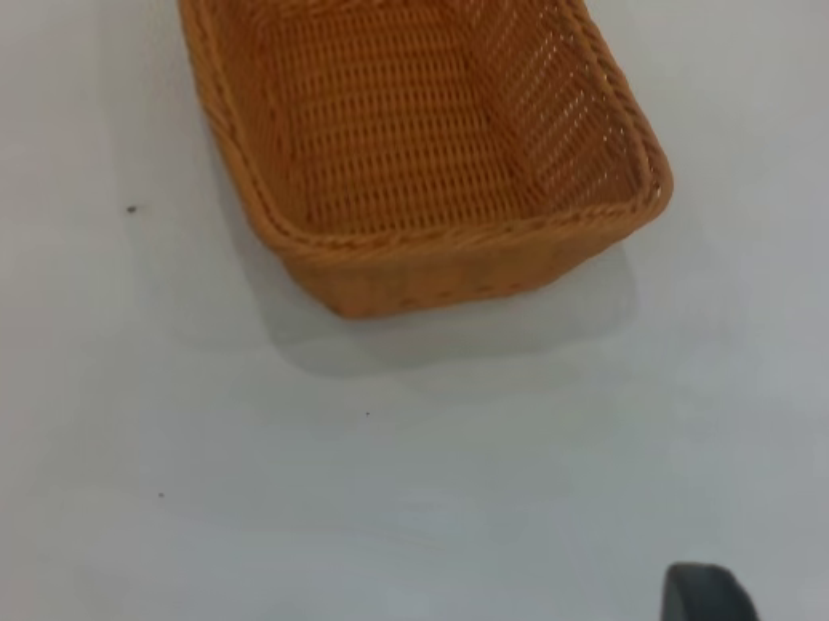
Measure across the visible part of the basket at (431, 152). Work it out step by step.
Physical size ≈ 19.9 cm
Opposite edges: (224, 158), (664, 158)
Size in pixels = 664 - 224 = 440 px
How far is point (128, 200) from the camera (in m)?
0.518
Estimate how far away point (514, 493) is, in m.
0.459
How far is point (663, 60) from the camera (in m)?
0.617
